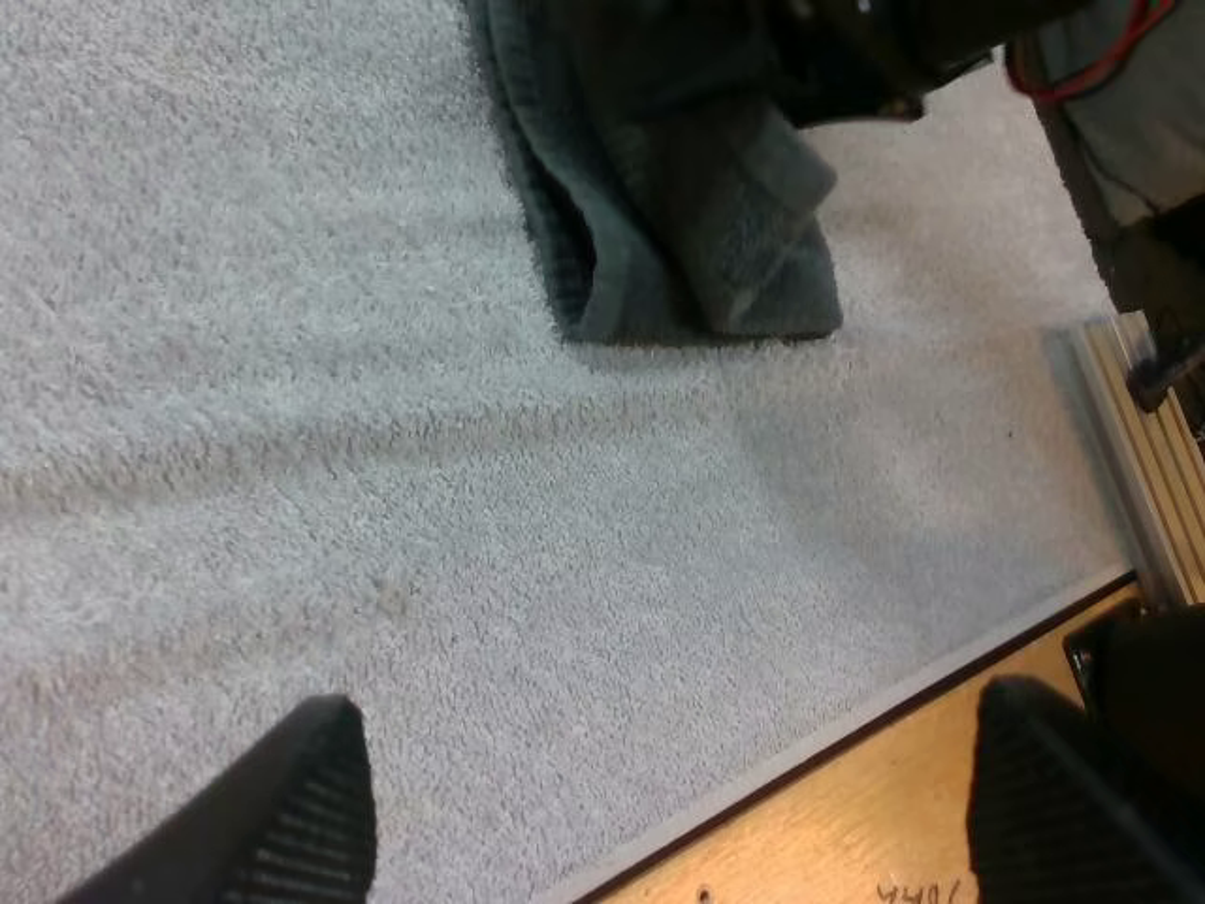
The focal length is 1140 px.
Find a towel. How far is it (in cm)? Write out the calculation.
Position in the image: (674, 230)
Endpoints: (512, 174), (821, 160)
Size in the image = sqrt((821 - 512)^2 + (174 - 160)^2) = 309 px
Actual size ≈ 10.4 cm
Depth = focal length * actual size / size in the image = 1140 * 10.4 / 309 = 38.4 cm
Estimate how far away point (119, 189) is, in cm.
30.5
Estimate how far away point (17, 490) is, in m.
0.27
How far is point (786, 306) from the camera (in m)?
0.44
